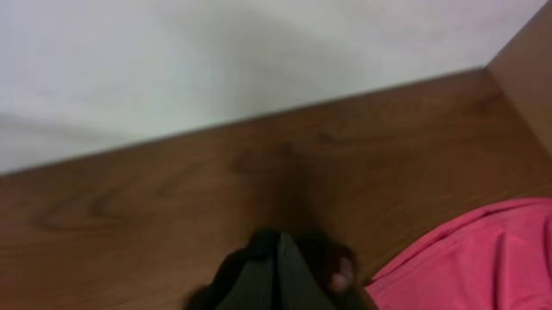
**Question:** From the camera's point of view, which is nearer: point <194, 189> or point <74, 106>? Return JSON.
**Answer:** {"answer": "point <74, 106>"}

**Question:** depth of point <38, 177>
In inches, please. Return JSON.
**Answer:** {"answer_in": 19.2}

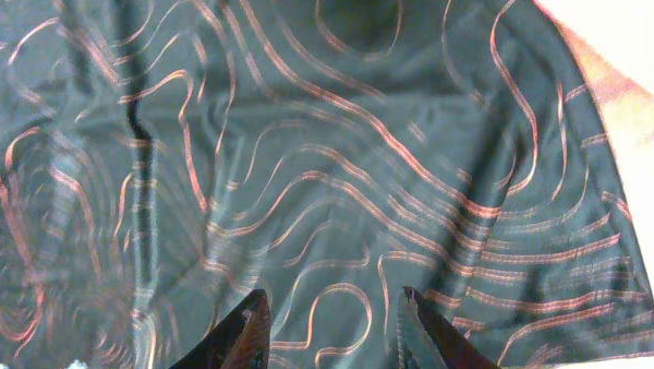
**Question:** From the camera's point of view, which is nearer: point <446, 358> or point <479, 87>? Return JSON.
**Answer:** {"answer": "point <446, 358>"}

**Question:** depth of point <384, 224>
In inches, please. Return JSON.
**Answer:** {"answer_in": 7.9}

